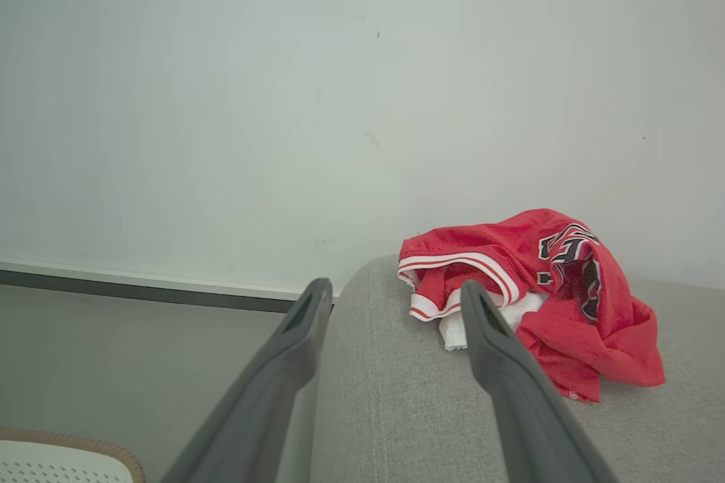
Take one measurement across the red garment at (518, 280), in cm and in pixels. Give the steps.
Physical span ≈ 22.6 cm
Edge pixels: (427, 233), (658, 354)
Span in the image = √((658 − 427)² + (354 − 233)²) = 261 px
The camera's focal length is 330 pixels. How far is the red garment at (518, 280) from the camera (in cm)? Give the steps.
Distance = focal length × physical span / span in the image = 330 × 22.6 / 261 = 28.6 cm
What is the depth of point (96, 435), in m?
0.479
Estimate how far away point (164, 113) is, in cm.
53.8
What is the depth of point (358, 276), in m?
0.453
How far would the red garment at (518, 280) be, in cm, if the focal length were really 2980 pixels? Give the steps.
Distance = focal length × physical span / span in the image = 2980 × 22.6 / 261 = 258.0 cm
